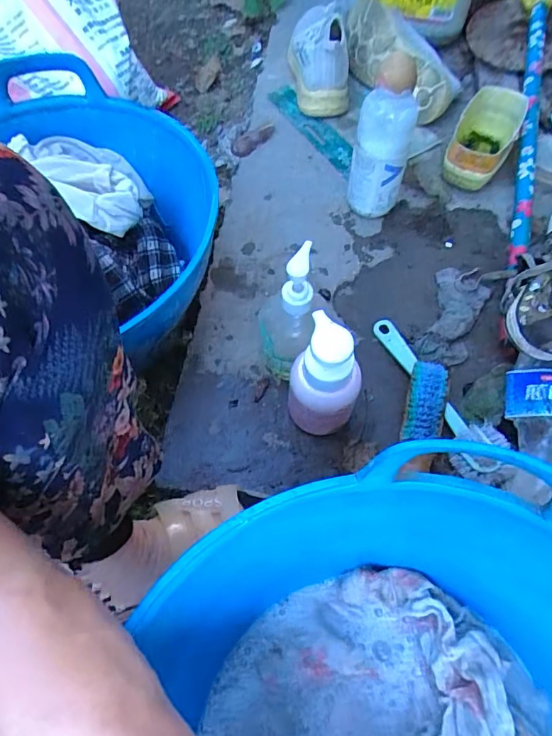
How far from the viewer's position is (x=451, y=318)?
0.59m

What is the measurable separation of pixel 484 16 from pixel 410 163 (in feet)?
1.09

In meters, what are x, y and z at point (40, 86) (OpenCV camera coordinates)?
(-0.338, -0.405, 0.711)

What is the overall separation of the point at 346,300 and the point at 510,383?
0.697ft

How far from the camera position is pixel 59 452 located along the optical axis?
0.868 ft

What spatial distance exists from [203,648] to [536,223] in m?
0.63

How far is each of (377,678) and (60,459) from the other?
31.3 centimetres

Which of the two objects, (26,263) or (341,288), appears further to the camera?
(341,288)

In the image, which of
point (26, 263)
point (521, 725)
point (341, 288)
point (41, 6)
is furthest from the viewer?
point (41, 6)

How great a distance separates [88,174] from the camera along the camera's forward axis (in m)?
0.61

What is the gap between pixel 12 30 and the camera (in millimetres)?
735

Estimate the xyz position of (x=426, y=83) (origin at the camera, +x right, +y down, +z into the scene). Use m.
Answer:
(0.217, -0.409, 0.710)

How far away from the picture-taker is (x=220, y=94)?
2.969 ft

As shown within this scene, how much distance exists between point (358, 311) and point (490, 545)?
319 mm

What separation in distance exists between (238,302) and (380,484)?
345mm

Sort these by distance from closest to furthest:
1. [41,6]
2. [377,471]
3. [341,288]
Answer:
[377,471] → [341,288] → [41,6]

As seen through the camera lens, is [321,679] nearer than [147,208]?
Yes

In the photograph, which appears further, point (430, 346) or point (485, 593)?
point (430, 346)

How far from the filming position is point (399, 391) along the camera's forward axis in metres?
0.56

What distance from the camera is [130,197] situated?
60.0 cm

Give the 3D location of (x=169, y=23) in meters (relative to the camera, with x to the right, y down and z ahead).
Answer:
(-0.224, -0.724, 1.039)

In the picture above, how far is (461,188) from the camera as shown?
70.1 centimetres

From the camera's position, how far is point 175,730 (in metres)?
0.26
